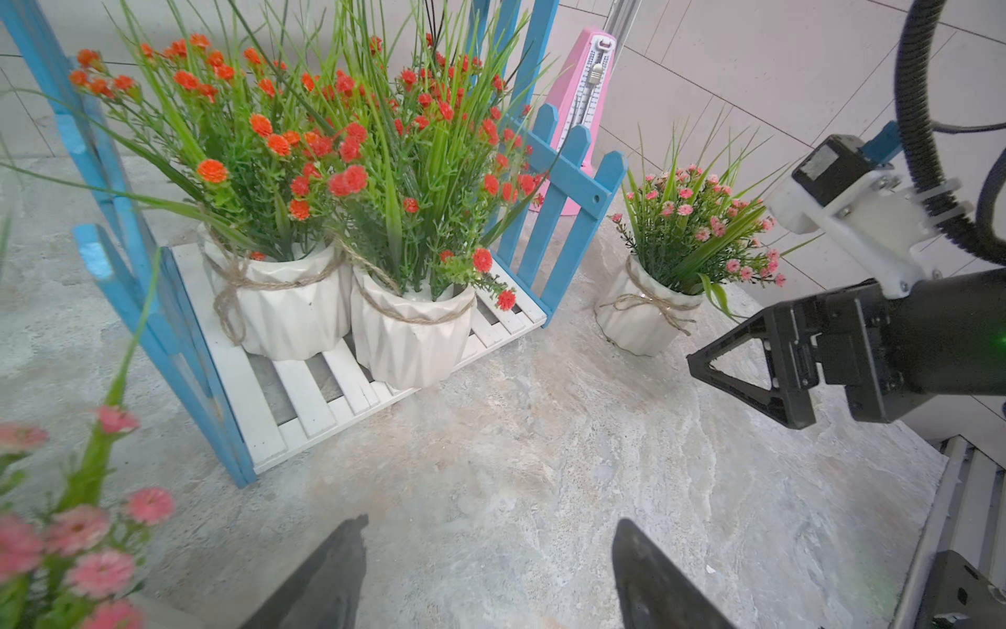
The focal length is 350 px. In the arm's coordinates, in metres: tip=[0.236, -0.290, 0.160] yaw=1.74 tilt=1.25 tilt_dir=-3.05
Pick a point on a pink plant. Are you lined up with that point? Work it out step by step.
Pink plant: pixel (102, 571)
Going straight down, the gripper lands at: (429, 608)
Error right in the image ≈ -0.086 m
Error up in the image ≈ -0.014 m (measured in the arm's xy plane; from this camera angle, the point appears above the landing spot)
Image right, in the arm's axes = (cos(yaw), sin(yaw)) = (cos(1.74), sin(1.74)) = (-0.168, 0.986)
Image up, in the arm's axes = (-sin(yaw), cos(yaw)) = (-0.986, -0.168)
Move = error right × image right + error up × image up = -0.086 × (-0.168, 0.986) + (-0.014) × (-0.986, -0.168) = (0.028, -0.082) m
Target = tip + move = (0.236, -0.290) + (0.028, -0.082) = (0.264, -0.372) m
Length of the move = √(0.028² + (-0.082)²) = 0.087 m
Lined up (within 0.02 m)? 0.087 ≥ 0.02, so no
